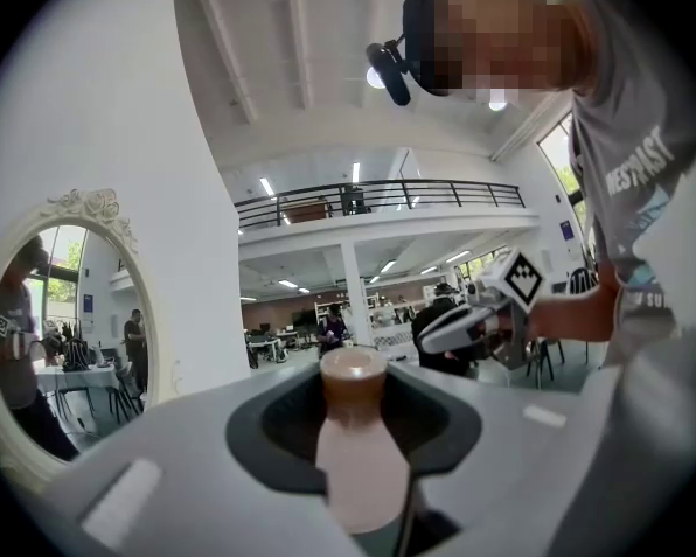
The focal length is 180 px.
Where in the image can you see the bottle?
(361,467)

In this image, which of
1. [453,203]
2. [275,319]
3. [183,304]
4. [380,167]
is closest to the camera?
[183,304]

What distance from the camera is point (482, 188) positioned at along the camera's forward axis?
3424mm

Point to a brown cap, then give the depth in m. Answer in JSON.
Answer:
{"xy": [352, 380], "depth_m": 0.084}

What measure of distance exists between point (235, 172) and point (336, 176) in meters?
2.51

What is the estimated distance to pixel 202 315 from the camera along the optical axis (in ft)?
2.18

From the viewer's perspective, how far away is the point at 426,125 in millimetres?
3203

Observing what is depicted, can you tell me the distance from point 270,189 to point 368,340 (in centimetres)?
428.8

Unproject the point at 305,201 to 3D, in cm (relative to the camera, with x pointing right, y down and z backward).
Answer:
(-79.1, -143.6, -307.4)

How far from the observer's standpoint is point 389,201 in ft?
10.69

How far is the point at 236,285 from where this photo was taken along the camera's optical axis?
1.02 metres

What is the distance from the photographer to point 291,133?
2961mm

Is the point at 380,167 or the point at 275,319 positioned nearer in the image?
the point at 380,167

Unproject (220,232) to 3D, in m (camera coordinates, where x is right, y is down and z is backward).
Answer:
(-0.736, -0.262, -0.870)

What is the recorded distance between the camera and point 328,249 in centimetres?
303.3

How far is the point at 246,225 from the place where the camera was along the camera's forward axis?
2.79 metres

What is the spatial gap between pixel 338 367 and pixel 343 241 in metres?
2.83

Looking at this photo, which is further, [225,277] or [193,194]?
[225,277]

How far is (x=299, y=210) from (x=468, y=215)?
3.34m
